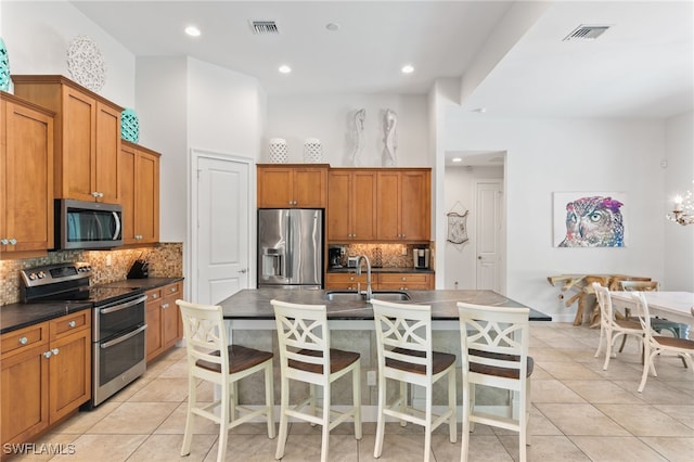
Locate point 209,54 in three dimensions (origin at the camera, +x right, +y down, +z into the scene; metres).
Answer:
(-1.70, -2.18, 4.50)

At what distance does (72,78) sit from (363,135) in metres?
3.66

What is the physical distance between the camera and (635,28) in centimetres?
305

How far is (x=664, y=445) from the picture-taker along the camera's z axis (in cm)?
254

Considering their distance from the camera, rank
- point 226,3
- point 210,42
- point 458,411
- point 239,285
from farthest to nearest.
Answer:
point 239,285 → point 210,42 → point 226,3 → point 458,411

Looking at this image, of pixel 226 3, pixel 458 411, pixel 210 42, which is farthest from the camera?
pixel 210 42

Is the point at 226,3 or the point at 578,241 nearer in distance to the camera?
the point at 226,3

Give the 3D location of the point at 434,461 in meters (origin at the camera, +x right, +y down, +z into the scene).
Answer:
(0.56, 1.47, 2.32)

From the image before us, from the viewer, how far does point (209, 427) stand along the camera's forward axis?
8.93ft

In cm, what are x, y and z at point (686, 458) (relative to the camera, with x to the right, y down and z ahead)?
(225, 150, 240)

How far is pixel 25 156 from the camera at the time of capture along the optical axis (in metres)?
2.58

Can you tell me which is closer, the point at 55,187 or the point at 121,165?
the point at 55,187

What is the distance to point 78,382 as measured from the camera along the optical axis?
9.18 feet

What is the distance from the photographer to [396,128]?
5691 mm

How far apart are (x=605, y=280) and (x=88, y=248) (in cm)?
641

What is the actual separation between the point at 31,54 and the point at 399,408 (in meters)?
4.21

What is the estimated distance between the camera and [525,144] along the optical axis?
5.83m

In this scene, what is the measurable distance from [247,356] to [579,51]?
4017mm

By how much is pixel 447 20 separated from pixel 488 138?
257 cm

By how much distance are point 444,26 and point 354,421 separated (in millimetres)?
3832

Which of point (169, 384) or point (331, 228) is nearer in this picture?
point (169, 384)

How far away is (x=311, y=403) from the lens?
104 inches

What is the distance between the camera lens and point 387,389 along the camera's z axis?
2.80 metres
